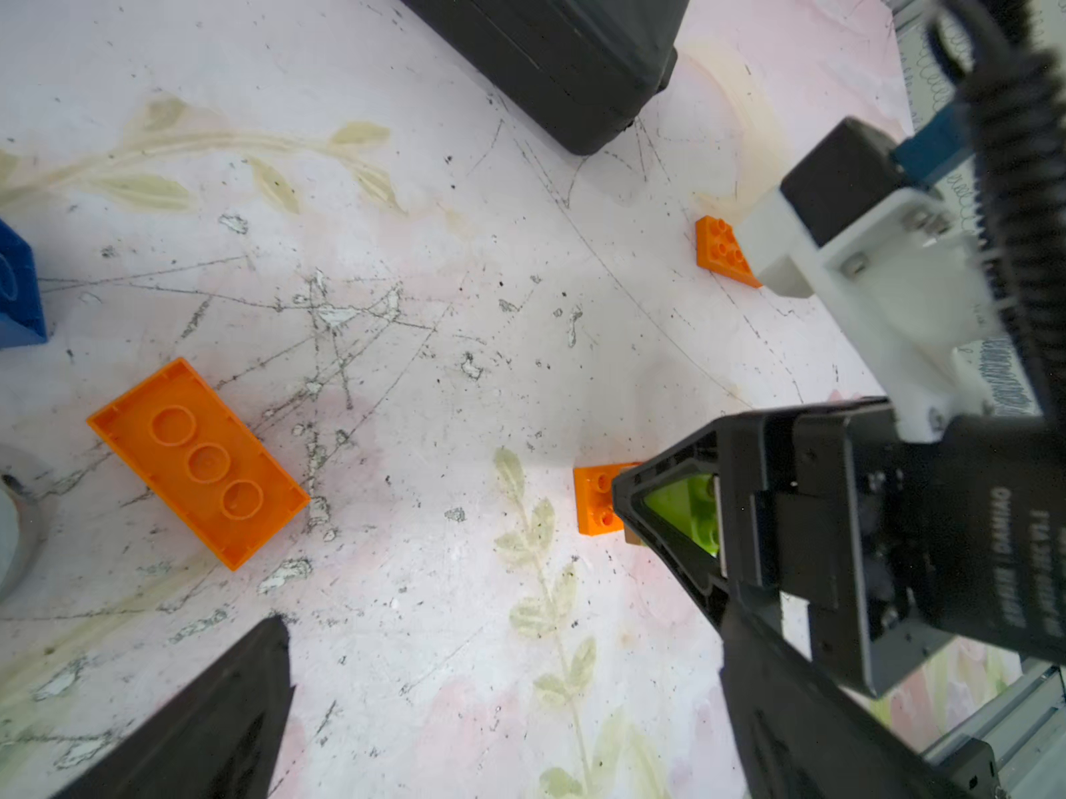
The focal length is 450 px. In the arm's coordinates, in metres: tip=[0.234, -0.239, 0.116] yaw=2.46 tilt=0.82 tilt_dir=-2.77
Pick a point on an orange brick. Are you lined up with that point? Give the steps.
Orange brick: at (168, 425)
Where the gripper would land if lowered straight down: (390, 573)
Error right in the image ≈ -0.079 m
Error up in the image ≈ 0.050 m
Image right, in the arm's axes = (cos(yaw), sin(yaw)) = (cos(2.46), sin(2.46)) = (-0.777, 0.630)
Image up, in the arm's axes = (-sin(yaw), cos(yaw)) = (-0.630, -0.777)
Move = error right × image right + error up × image up = -0.079 × (-0.777, 0.630) + 0.050 × (-0.630, -0.777) = (0.030, -0.089) m
New position = tip + move = (0.234, -0.239) + (0.030, -0.089) = (0.264, -0.328) m
Length of the move = √(0.030² + (-0.089)²) = 0.094 m
Lined up (within 0.02 m)? 0.094 ≥ 0.02, so no
